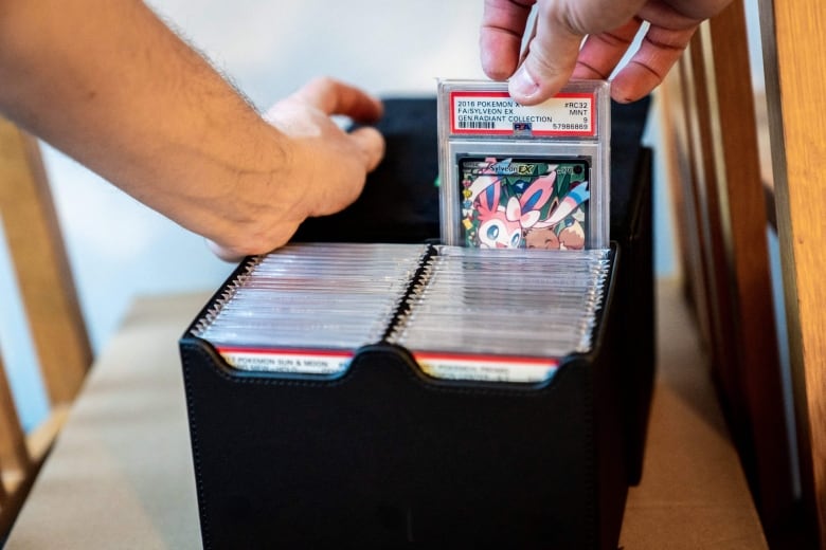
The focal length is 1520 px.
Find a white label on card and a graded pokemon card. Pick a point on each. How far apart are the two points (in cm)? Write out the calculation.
White label on card: at (521, 115), depth ≈ 73.1 cm
Graded pokemon card: at (523, 202), depth ≈ 74.3 cm
Gap in the image plane ≈ 4.1 cm
Depth gap = 74.3 − 73.1 = 1.2 cm
Distance = √(gap in the image plane² + depth gap²) = √(4.1² + 1.2²) = 4.3 cm
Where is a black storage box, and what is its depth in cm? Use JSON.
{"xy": [425, 423], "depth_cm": 65.4}
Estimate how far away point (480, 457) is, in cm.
65.4
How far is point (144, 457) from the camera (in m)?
0.898
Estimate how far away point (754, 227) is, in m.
0.842
